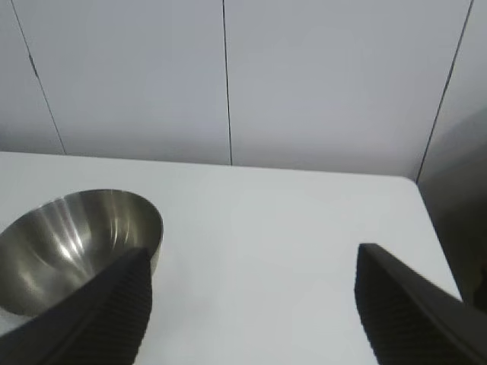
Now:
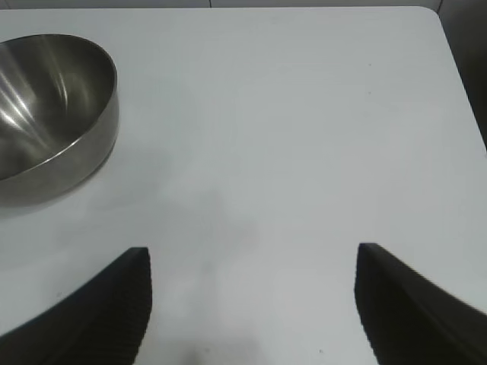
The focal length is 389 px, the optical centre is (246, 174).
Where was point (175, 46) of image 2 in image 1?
[203, 198]
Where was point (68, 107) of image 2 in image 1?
[115, 244]
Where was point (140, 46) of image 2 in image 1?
[175, 195]
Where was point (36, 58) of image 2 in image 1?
[99, 206]
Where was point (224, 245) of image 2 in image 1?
out of view
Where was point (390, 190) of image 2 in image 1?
hidden
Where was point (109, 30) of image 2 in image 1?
[151, 180]
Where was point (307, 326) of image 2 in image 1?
out of view
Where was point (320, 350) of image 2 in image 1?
out of view
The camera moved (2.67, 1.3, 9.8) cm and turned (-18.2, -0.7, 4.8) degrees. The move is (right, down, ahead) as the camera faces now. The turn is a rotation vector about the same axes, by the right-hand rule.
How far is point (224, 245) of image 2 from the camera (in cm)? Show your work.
In image 1: out of view, so can't triangulate
Depth ~ 33.2 cm
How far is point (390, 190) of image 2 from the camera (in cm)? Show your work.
In image 1: hidden, so can't triangulate
Depth ~ 35.9 cm
